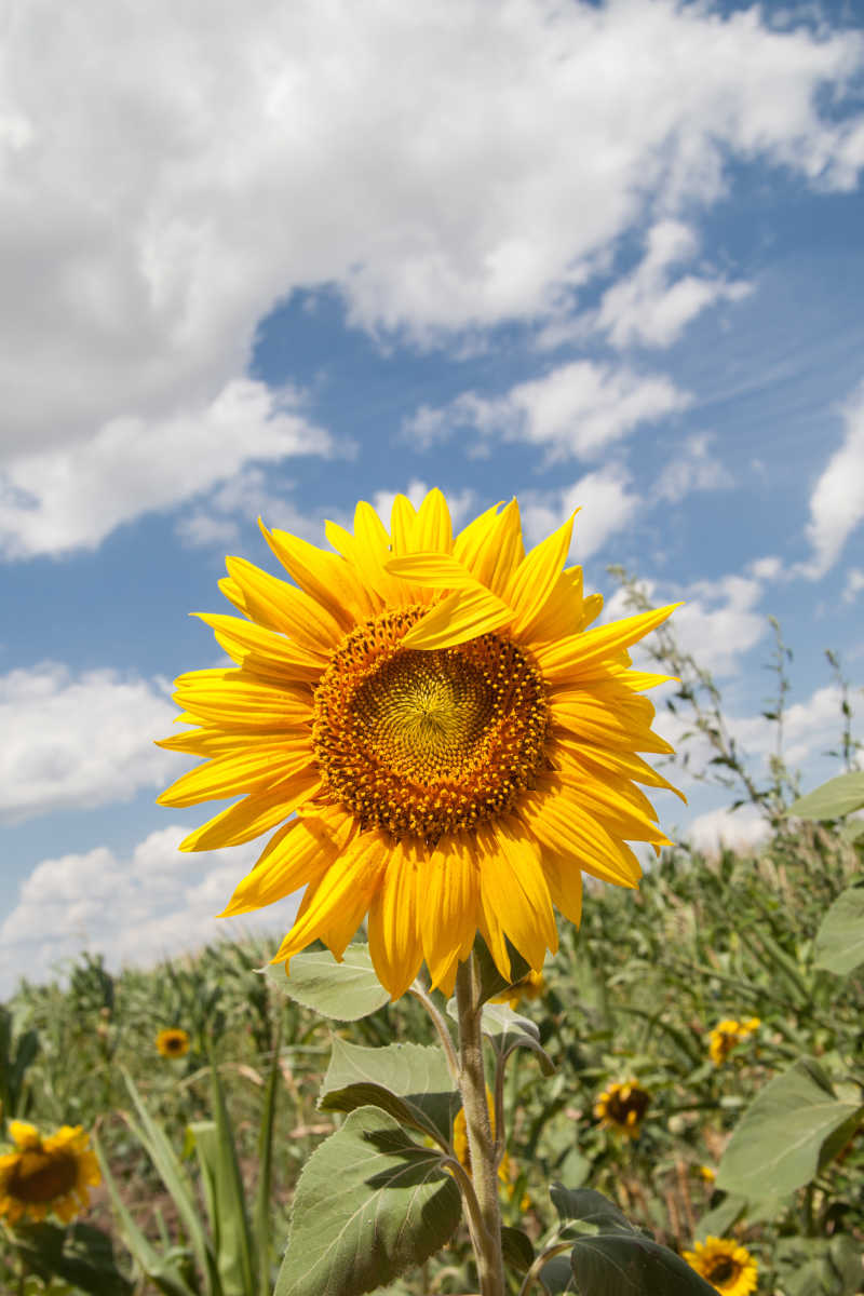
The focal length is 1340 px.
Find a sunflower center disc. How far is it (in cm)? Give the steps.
Position in the image: (427, 728)
Edge pixels: (315, 715), (543, 741)
Size in the image = sqrt((543 - 315)^2 + (741 - 715)^2) = 229 px
Physical size ≈ 9.3 cm
Depth = focal length * physical size / size in the image = 1340 * 9.3 / 229 = 54.4 cm
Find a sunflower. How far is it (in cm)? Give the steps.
Position in the image: (423, 739)
Edge pixels: (202, 618), (657, 848)
Size in the image = sqrt((657 - 202)^2 + (848 - 618)^2) = 510 px
Physical size ≈ 20.5 cm
Depth = focal length * physical size / size in the image = 1340 * 20.5 / 510 = 53.9 cm
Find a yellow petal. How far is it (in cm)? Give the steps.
Position in the image: (397, 919)
Edge pixels: (391, 998), (406, 838)
Size in the image = sqrt((406 - 391)^2 + (998 - 838)^2) = 161 px
Physical size ≈ 6.3 cm
Depth = focal length * physical size / size in the image = 1340 * 6.3 / 161 = 52.4 cm
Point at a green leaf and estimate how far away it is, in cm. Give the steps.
Position in the image: (393, 1084)
Edge pixels: (328, 1068), (460, 1102)
Size in the image = sqrt((460 - 328)^2 + (1102 - 1068)^2) = 136 px
Physical size ≈ 5.7 cm
Depth = focal length * physical size / size in the image = 1340 * 5.7 / 136 = 56.2 cm
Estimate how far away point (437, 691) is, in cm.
54.8
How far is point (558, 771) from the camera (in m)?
0.543
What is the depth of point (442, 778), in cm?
53.4
